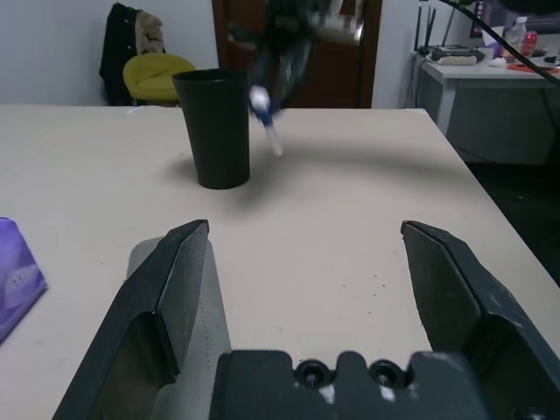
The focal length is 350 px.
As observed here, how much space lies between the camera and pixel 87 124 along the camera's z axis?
70.0 centimetres

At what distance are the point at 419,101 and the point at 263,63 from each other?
6.731 ft

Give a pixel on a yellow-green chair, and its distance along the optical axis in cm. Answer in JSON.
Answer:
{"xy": [157, 74], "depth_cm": 186.1}

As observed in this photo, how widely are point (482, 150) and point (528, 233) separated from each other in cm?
75.9

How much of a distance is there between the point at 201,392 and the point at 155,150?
0.453 metres

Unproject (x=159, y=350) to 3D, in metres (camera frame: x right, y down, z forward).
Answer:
(-0.028, 0.033, 0.082)

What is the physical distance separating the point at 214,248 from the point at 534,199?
2.307 meters

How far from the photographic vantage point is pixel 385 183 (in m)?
0.407

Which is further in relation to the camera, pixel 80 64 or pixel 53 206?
pixel 80 64

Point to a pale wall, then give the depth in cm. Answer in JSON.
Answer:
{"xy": [52, 43], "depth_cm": 188.3}

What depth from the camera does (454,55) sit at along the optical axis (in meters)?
1.558

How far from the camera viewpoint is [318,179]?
0.424 meters

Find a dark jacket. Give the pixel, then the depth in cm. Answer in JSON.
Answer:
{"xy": [119, 49], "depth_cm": 213.1}

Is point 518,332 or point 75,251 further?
point 75,251

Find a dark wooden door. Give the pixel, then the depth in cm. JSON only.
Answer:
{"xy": [350, 66], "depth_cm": 211.2}

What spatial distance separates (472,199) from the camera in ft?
1.191

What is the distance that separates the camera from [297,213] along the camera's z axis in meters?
0.352

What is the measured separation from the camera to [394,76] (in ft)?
6.960

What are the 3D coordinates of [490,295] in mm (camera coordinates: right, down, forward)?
(50, 20, 80)

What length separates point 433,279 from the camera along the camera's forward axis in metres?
0.100

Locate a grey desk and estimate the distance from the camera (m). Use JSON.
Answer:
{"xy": [472, 73], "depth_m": 1.376}

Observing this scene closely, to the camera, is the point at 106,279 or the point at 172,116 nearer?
the point at 106,279
